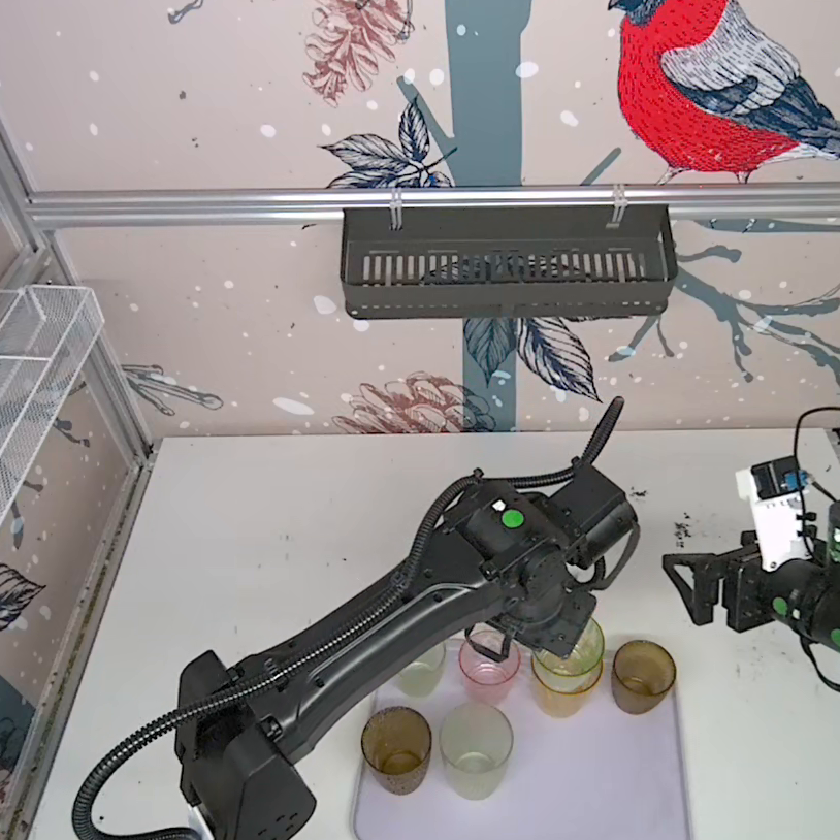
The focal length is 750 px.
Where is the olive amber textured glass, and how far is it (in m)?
(397, 747), 0.875 m
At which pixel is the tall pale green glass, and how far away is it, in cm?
(475, 736), 81.4 cm
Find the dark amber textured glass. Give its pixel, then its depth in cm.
(644, 672), 91.8 cm
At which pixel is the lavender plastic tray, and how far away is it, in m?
(598, 789), 0.865 m
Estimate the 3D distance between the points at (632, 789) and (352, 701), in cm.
50.7
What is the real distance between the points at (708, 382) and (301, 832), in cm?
94.3
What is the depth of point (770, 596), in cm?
63.5
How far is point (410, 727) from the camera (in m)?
0.83
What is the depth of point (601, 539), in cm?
60.2
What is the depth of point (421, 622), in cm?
49.4
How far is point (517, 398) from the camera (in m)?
1.22
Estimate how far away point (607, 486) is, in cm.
59.4
